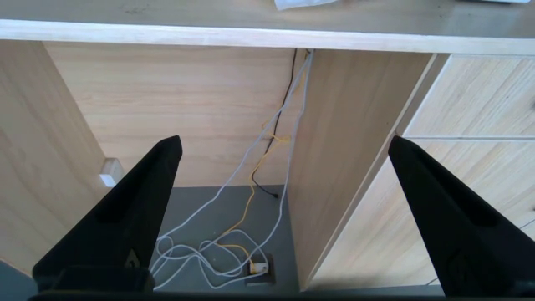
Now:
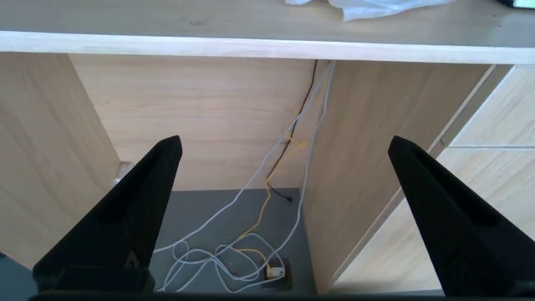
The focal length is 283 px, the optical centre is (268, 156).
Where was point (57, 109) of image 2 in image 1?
[33, 102]
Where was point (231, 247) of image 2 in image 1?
[216, 242]
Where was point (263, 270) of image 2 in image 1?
[246, 266]
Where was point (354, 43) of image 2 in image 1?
[282, 28]
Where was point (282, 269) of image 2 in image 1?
[265, 265]
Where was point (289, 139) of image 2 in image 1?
[272, 135]
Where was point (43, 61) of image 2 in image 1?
[17, 54]
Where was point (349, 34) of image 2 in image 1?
[279, 20]
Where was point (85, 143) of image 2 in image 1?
[65, 137]
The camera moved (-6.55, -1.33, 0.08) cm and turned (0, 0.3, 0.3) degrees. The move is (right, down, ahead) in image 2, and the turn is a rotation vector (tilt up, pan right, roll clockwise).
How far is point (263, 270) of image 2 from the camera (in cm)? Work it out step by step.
In image 1: (246, 266)
Lens distortion: small
Corrected for the turn = (246, 266) rotated by (0, -0.3, -0.3) degrees = (245, 266)
Parallax in x = 245 - 263 = -18 px
Pixels from centre = 245 - 268 = -23 px
Depth = (focal length × move right - pixels from centre × move ahead) / parallax = (283 × (-6.55) - (-23) × 0.08) / (-18) = (-1853.65 - (-1.84)) / (-18) = -1851.81 / (-18) = 102.9 cm
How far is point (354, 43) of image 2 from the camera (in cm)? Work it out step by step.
In image 1: (282, 28)
Lens distortion: small
Corrected for the turn = (282, 28) rotated by (0, -0.3, -0.3) degrees = (280, 28)
Parallax in x = 280 - 354 = -74 px
Pixels from centre = 280 - 268 = 12 px
Depth = (focal length × move right - pixels from centre × move ahead) / parallax = (283 × (-6.55) - 12 × 0.08) / (-74) = (-1853.65 - 0.96) / (-74) = -1854.61 / (-74) = 25.1 cm
